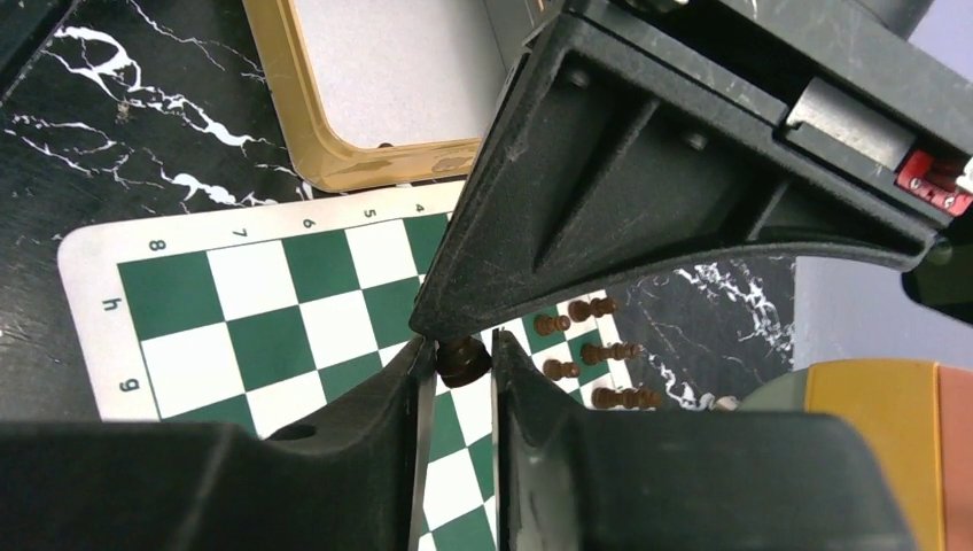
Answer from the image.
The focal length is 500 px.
With respect to the gripper tips, the lateral displacement of the dark brown pawn located at <602, 307> is 3.7 inches right.
The axial distance from the jaws to the dark brown pawn located at <602, 307> is 5.3 inches.
The small pawn located at <623, 350> lies ahead of the gripper tips, along the gripper axis, by 4.2 inches.
The side offset from the fingertips to the board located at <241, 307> works out to 4.6 inches left.
Lining my fingers up with the small pawn located at <623, 350> takes a sideways move of 4.2 inches right.
The image puts the board at a depth of 10.0 inches.
